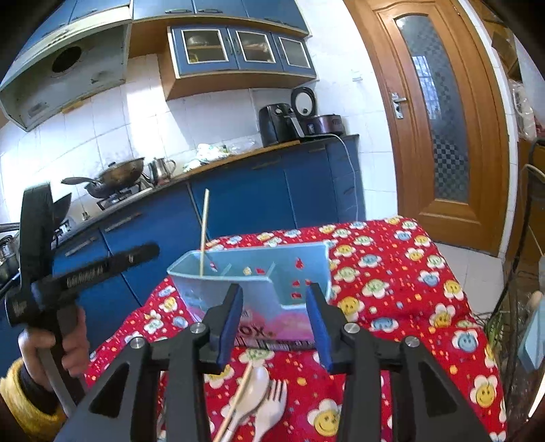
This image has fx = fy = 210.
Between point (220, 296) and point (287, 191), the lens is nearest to point (220, 296).
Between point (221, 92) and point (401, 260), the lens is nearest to point (401, 260).
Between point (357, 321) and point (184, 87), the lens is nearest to point (357, 321).
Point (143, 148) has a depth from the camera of 38.1 in.
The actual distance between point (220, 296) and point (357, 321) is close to 6.8 in.
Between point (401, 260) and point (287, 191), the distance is 31.1 in.
